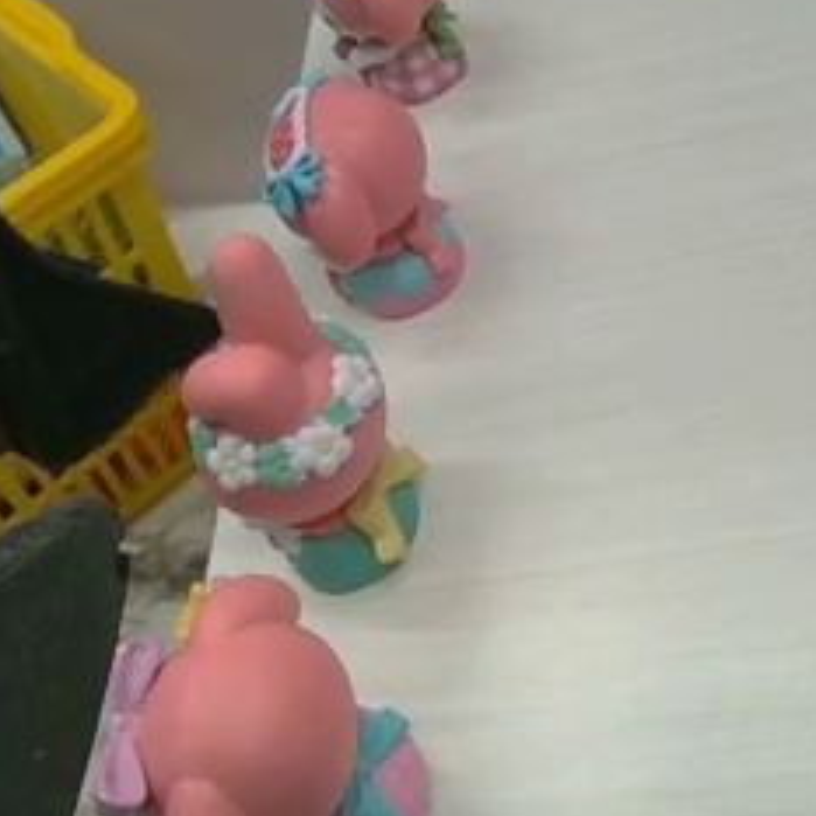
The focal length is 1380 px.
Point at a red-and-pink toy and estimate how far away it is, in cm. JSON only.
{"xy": [348, 155], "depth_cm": 32.4}
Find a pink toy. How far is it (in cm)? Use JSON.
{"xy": [260, 779], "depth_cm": 22.0}
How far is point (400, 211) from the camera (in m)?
0.334
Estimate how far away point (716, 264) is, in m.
0.343
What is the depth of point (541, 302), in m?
0.348
